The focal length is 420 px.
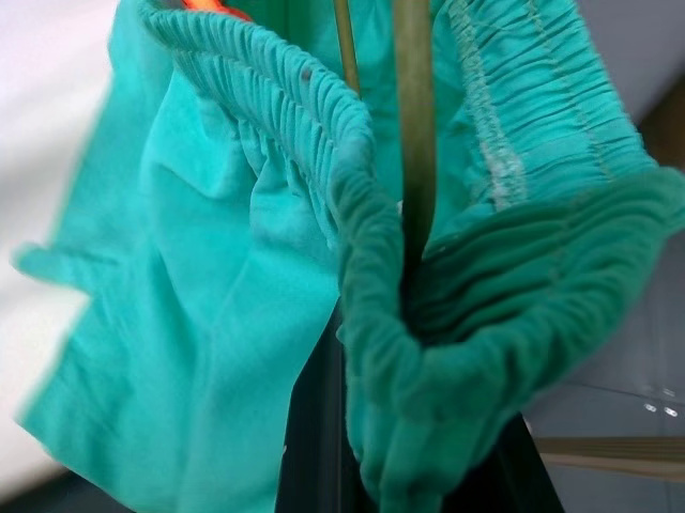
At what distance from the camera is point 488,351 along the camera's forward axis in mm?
64

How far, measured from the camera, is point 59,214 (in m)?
0.24

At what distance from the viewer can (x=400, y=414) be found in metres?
0.06

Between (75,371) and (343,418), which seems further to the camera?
(75,371)

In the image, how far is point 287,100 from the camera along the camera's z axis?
3.59 inches

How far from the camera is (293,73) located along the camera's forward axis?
0.09m

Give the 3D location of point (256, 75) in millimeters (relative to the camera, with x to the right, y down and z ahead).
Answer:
(-18, -41, 96)

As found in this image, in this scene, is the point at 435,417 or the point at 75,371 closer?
the point at 435,417

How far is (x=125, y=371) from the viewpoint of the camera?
0.643 ft

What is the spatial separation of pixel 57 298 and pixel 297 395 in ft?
0.70

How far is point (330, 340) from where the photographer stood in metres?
0.07

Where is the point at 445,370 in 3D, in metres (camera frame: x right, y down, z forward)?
(0.015, 0.016, 0.060)

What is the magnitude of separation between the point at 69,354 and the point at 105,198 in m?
0.08

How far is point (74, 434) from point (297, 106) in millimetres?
195

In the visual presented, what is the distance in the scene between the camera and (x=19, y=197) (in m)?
0.27

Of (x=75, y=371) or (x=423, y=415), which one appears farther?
(x=75, y=371)

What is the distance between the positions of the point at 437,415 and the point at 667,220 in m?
0.05
